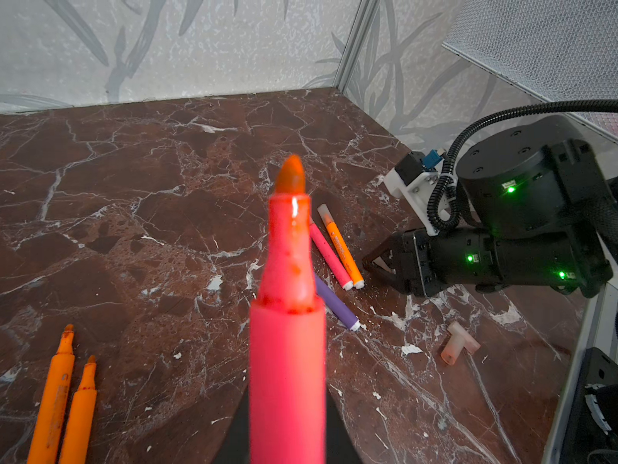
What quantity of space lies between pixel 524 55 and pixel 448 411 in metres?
0.594

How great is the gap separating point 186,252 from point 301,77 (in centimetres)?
59.2

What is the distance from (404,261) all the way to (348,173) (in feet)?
0.837

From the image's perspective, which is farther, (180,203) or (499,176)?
(180,203)

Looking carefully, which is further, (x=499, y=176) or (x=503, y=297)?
(x=503, y=297)

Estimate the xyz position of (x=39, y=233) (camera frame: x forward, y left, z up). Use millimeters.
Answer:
(257, 290, -1)

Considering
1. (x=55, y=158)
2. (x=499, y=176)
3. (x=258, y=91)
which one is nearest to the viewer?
(x=499, y=176)

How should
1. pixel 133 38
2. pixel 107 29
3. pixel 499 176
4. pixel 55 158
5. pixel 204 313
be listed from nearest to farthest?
1. pixel 499 176
2. pixel 204 313
3. pixel 55 158
4. pixel 107 29
5. pixel 133 38

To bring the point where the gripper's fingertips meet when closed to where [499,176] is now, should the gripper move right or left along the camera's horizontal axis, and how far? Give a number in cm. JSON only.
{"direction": "right", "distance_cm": 14.0}

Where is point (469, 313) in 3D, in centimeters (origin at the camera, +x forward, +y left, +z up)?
(38.8, -22.5, -10.8)

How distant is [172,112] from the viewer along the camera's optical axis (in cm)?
45.4

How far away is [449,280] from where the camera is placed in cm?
28.5

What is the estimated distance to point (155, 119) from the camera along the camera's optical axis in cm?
42.6

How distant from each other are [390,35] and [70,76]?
2.283ft

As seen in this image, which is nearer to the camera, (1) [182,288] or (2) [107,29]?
(1) [182,288]

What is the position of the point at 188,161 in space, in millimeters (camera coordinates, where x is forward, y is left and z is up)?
(393, 190, 104)

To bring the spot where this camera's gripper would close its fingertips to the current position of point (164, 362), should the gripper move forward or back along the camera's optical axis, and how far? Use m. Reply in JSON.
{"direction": "forward", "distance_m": 0.135}

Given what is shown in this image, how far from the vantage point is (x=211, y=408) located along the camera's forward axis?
0.728 feet

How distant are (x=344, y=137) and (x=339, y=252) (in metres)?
0.318

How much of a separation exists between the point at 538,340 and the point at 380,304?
0.246 metres

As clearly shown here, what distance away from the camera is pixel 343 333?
0.305 metres

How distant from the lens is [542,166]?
18.7 centimetres

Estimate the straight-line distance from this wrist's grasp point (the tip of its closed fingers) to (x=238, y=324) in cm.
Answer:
19.4

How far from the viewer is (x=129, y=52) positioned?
0.420 meters

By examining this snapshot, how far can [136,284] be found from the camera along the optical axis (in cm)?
26.1

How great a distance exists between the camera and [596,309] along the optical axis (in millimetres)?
485

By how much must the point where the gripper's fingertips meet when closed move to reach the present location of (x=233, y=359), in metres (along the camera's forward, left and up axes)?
(0.156, 0.066, -0.066)
